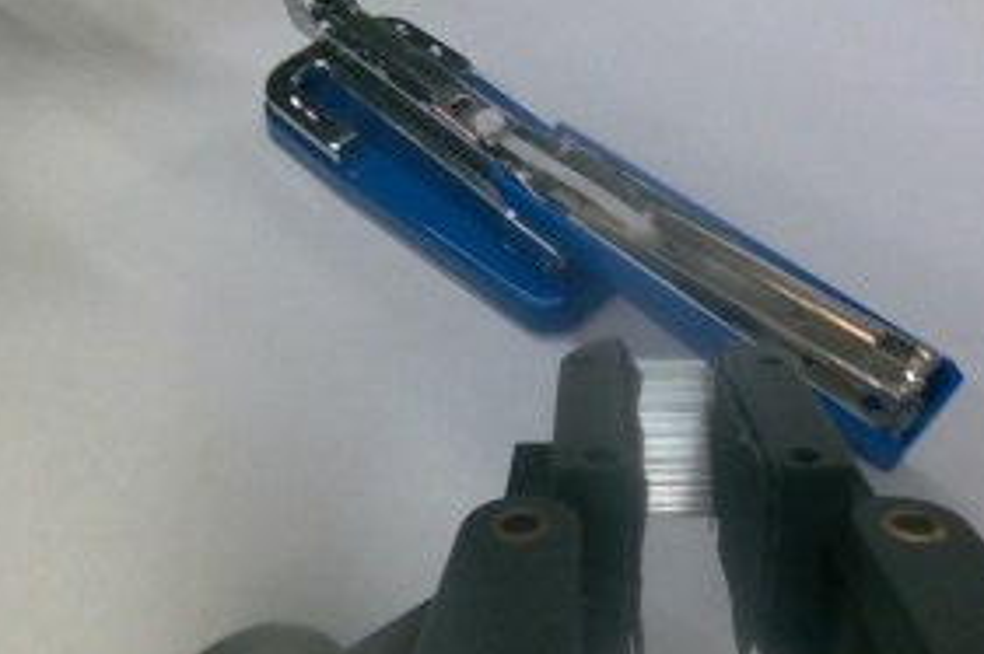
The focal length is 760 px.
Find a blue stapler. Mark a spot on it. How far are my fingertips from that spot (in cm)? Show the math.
Where the fingertips would meet: pixel (660, 414), depth ~ 11.2 cm
Blue stapler: pixel (555, 225), depth ~ 18.0 cm
Forward = object depth - fingertip depth = 18.0 - 11.2 = 6.8 cm
Right of the fingertips ~ -2.0 cm
Down from the fingertips ~ -4.0 cm
Distance = sqrt(forward**2 + right**2 + down**2) = sqrt(6.8**2 + (-2.0)**2 + (-4.0)**2) = 8.1 cm
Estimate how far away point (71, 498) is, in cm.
17.5
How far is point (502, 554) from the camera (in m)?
0.066
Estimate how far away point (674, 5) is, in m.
0.269
